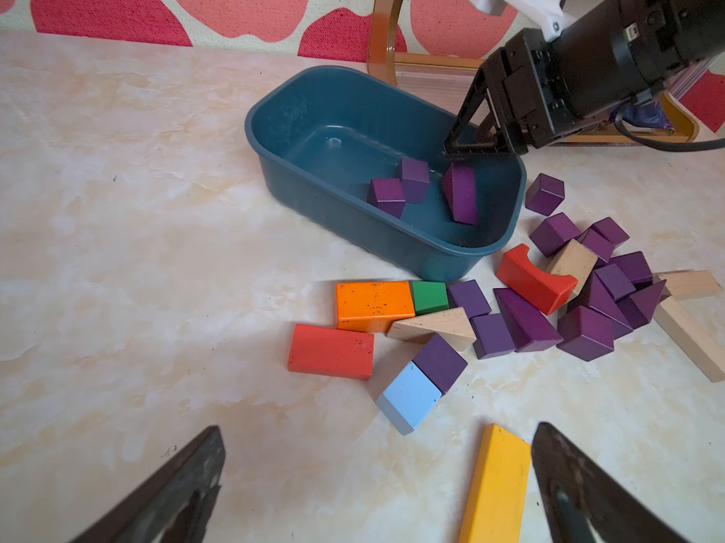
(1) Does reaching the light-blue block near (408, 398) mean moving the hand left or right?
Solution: right
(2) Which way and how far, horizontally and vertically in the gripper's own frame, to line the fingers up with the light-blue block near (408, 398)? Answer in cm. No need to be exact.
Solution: right by 2, then down by 7
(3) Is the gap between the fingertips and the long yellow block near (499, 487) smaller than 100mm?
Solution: No.
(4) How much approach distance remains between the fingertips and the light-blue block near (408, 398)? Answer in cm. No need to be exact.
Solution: 8
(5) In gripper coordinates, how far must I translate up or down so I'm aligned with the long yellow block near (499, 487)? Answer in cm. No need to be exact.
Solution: down by 12
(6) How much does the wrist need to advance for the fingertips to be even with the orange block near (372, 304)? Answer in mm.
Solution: 130
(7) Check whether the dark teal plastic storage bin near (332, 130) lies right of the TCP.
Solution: No.
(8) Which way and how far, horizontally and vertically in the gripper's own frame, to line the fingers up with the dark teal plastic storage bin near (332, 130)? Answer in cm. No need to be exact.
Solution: left by 5, then up by 6
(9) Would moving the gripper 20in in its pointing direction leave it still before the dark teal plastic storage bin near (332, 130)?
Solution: No.
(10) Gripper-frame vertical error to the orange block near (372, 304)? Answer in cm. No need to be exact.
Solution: down by 4
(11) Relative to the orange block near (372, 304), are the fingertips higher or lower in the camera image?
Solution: Lower.
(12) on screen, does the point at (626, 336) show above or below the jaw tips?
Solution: Above.
